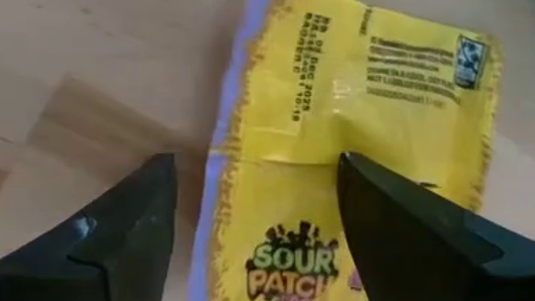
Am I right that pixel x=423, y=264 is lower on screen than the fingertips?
yes
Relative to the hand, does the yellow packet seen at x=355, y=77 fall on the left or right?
right
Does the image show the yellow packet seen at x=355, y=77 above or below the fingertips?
above
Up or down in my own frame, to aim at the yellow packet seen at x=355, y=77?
up
